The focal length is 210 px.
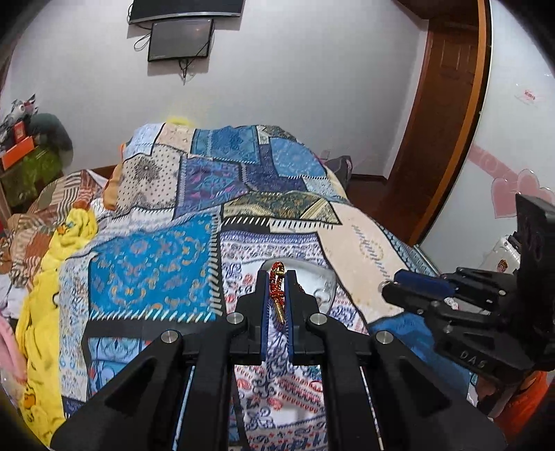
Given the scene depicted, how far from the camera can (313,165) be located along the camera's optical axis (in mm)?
800

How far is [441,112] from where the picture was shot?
1272mm

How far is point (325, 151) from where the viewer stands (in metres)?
1.80

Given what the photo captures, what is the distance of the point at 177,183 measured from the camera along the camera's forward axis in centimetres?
56.9

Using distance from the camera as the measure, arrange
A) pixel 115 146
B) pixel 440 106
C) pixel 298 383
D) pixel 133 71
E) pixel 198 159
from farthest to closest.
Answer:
pixel 440 106, pixel 115 146, pixel 133 71, pixel 198 159, pixel 298 383

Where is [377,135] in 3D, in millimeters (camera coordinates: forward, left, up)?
(1829, -986, 878)

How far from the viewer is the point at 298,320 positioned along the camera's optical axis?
3.16 inches

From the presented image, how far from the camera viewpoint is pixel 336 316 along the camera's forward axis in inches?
9.74

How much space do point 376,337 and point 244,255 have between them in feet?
0.86

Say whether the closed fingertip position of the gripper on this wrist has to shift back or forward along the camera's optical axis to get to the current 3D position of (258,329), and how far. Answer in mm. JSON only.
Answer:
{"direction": "back", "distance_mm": 55}

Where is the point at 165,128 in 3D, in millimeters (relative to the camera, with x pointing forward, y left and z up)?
(682, 433, 367)

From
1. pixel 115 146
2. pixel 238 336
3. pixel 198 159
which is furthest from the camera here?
pixel 115 146

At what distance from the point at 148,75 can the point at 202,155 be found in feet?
3.25

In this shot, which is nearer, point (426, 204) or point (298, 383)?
point (298, 383)

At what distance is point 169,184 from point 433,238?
1385mm

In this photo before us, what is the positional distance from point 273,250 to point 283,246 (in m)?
0.03

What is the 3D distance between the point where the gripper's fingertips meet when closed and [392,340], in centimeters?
8.1

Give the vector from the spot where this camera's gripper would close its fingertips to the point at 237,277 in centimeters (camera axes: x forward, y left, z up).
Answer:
(15.2, 5.5, -4.0)

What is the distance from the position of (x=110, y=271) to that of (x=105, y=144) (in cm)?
147.9

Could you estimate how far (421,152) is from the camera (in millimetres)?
1578

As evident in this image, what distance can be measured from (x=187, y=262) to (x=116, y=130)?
146.6 cm

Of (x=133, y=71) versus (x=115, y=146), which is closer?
(x=133, y=71)

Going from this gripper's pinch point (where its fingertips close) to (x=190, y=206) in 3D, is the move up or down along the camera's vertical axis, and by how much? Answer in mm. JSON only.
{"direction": "up", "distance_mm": 75}

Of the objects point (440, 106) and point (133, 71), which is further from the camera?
point (440, 106)

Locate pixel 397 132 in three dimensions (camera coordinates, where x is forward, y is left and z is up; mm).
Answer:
(1860, -1267, 967)

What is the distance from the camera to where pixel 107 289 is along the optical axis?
0.21m

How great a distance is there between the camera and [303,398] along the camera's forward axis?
15.9 cm
